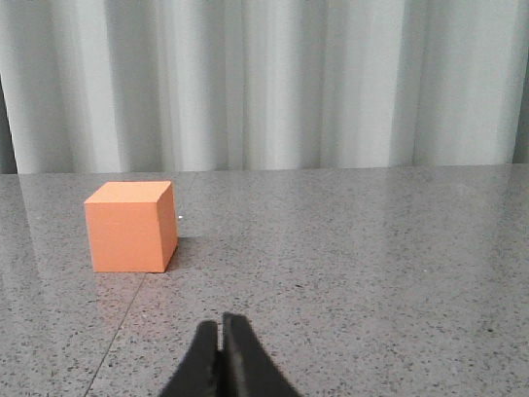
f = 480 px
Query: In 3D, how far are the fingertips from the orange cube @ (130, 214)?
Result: 28 centimeters
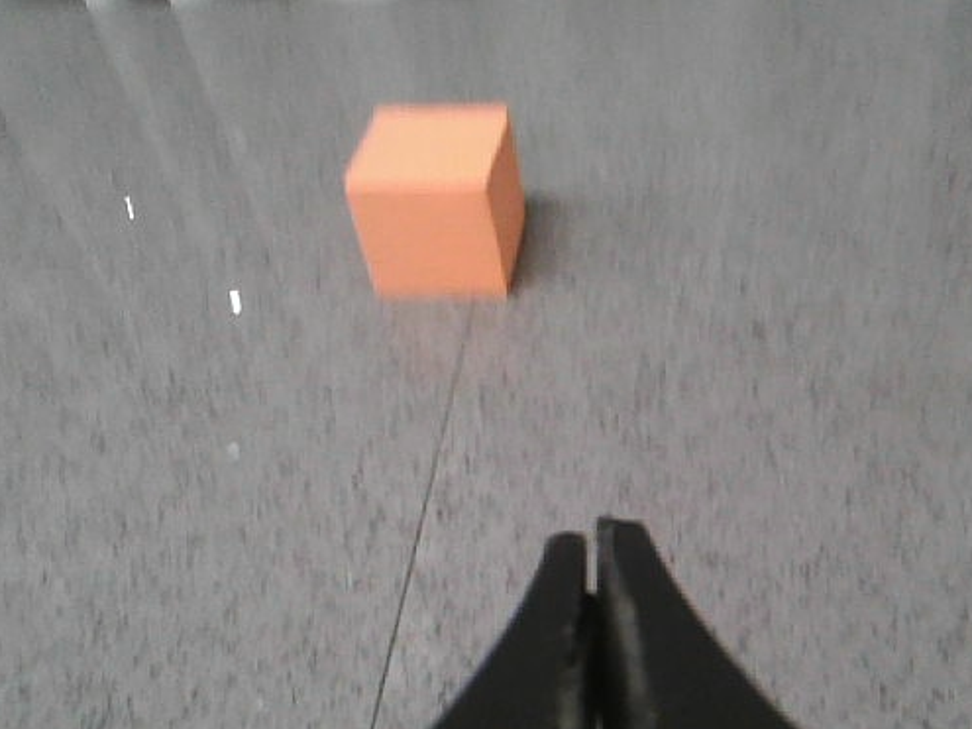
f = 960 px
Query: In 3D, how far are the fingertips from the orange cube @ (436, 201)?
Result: 30 centimeters
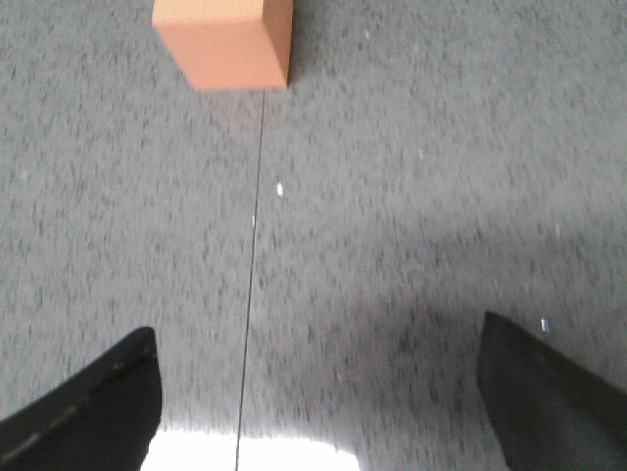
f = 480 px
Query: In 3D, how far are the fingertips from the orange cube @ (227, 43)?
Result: 20 centimeters
